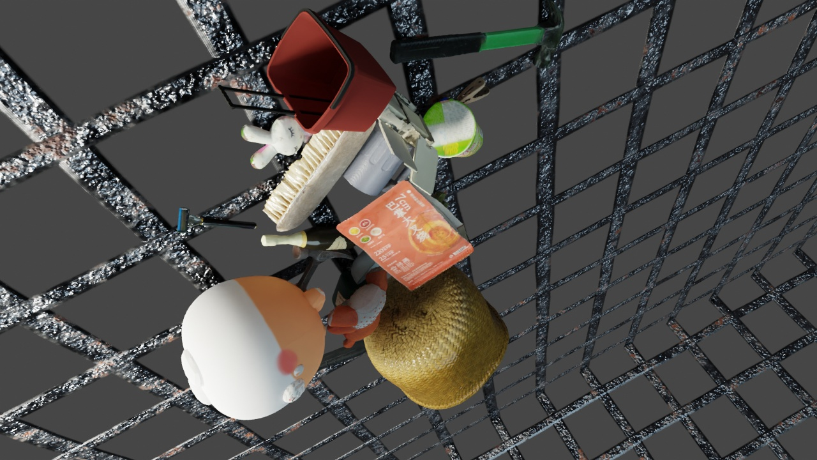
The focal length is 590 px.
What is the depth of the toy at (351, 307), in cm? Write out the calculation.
Endpoints: (386, 273), (329, 333)
True size ~ 17.1 cm
Apparent size = sqrt((386 - 329)**2 + (333 - 273)**2) = 83 px
Distance = focal length * true size / apparent size = 590 * 17.1 / 83 = 121.6 cm
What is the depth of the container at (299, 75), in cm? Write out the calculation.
Endpoints: (220, 86), (396, 92)
True size ~ 23.3 cm
Apparent size = sqrt((396 - 220)**2 + (92 - 86)**2) = 176 px
Distance = focal length * true size / apparent size = 590 * 23.3 / 176 = 78.1 cm
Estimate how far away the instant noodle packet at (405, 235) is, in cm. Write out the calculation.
Endpoints: (337, 225), (473, 251)
True size ~ 25.8 cm
Apparent size = sqrt((473 - 337)**2 + (251 - 225)**2) = 138 px
Distance = focal length * true size / apparent size = 590 * 25.8 / 138 = 110.3 cm
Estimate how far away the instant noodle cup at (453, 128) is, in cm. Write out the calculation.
Endpoints: (444, 100), (463, 157)
True size ~ 10.6 cm
Apparent size = sqrt((463 - 444)**2 + (157 - 100)**2) = 60 px
Distance = focal length * true size / apparent size = 590 * 10.6 / 60 = 104.2 cm
